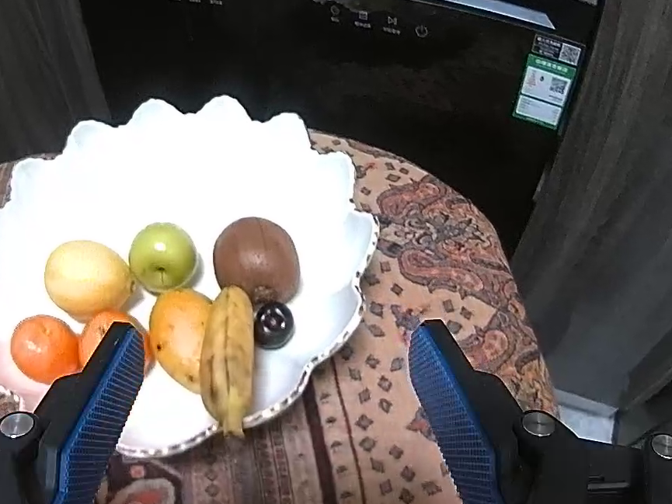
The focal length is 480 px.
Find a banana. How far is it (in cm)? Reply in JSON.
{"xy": [230, 356], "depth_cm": 22.9}
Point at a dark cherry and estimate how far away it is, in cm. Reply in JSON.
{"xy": [272, 323], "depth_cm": 28.6}
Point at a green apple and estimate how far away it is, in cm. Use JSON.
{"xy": [161, 255], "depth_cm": 31.1}
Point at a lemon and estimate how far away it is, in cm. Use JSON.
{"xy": [87, 278], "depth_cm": 29.0}
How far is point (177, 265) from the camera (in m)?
0.313
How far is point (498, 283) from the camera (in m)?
0.326
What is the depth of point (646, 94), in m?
0.313
